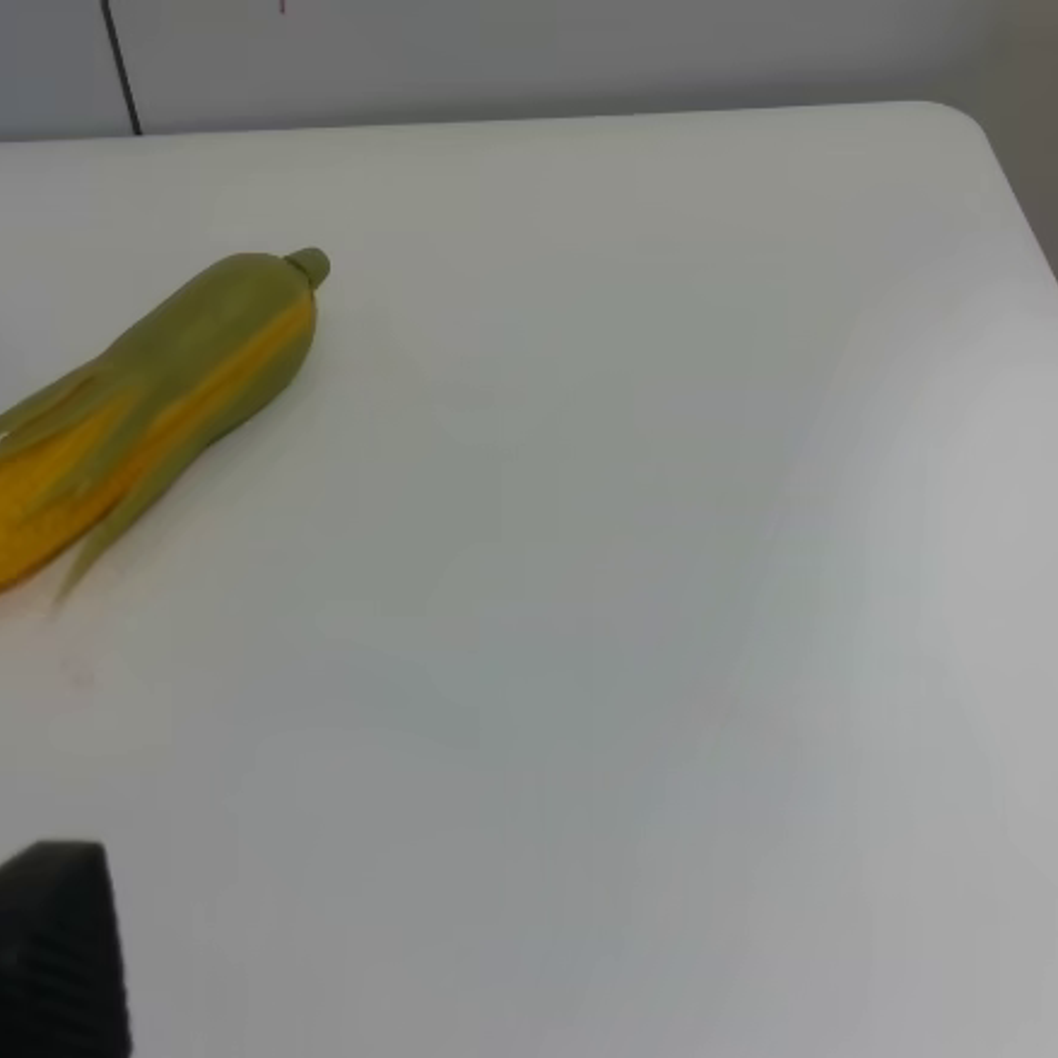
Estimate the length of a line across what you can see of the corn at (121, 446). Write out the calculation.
Actual size ≈ 5.0 cm
Endpoints: (72, 373), (156, 497)
Size in pixels = sqrt((156 - 72)^2 + (497 - 373)^2) = 150 px
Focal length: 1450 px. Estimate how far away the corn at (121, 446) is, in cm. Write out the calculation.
Depth = focal length * actual size / size in pixels = 1450 * 5.0 / 150 = 48.3 cm
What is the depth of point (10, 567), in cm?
47.5
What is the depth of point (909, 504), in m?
0.52
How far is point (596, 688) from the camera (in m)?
0.47
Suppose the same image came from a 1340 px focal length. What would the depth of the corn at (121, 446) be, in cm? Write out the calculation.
Depth = focal length * actual size / size in pixels = 1340 * 5.0 / 150 = 44.7 cm
